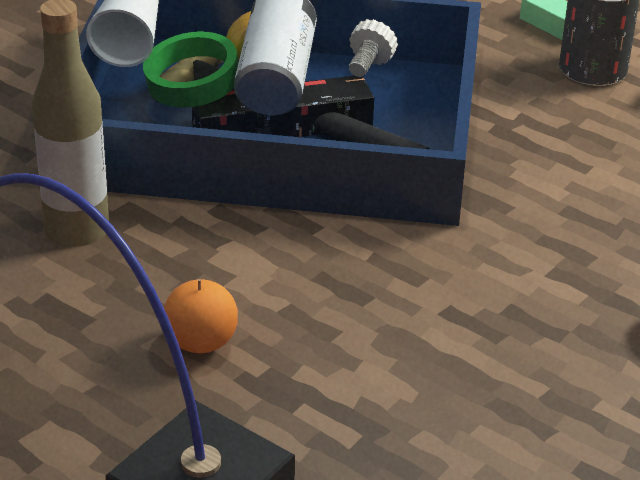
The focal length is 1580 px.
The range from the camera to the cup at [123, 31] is 1.64 metres.
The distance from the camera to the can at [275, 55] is 1.50 metres.
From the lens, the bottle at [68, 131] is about 1.37 metres away.
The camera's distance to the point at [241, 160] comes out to 1.48 metres.
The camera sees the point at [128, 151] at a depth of 1.49 metres.
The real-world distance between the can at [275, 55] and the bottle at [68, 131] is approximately 0.23 metres.
